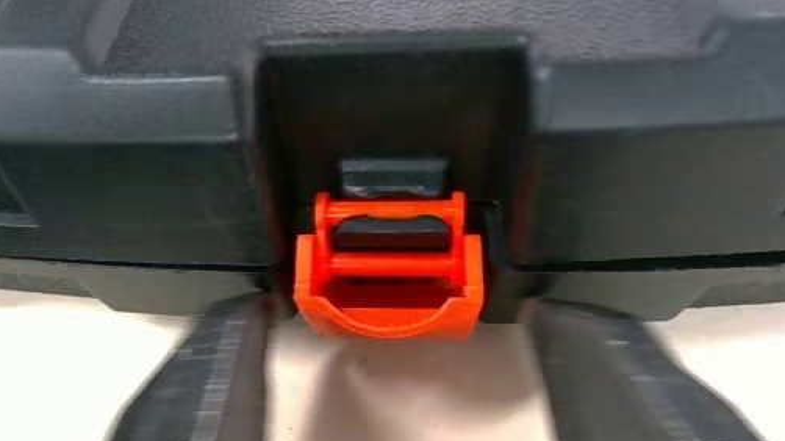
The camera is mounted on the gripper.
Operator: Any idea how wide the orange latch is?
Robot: 1.1 in
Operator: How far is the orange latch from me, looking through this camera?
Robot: 3.6 in
